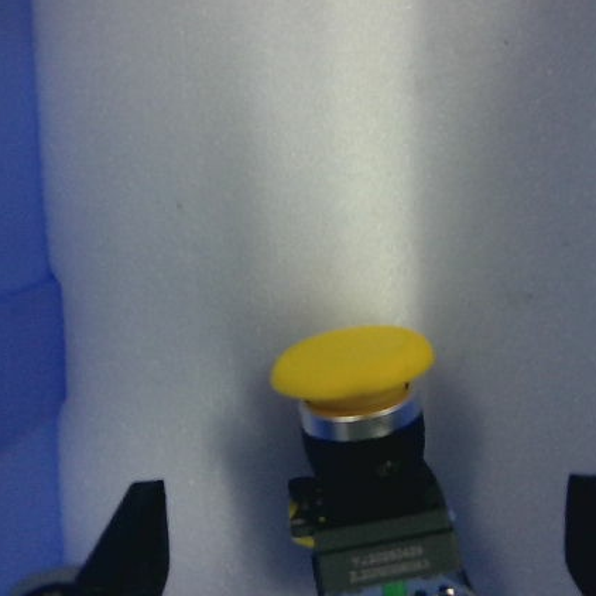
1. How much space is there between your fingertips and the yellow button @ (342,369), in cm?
3.1 centimeters
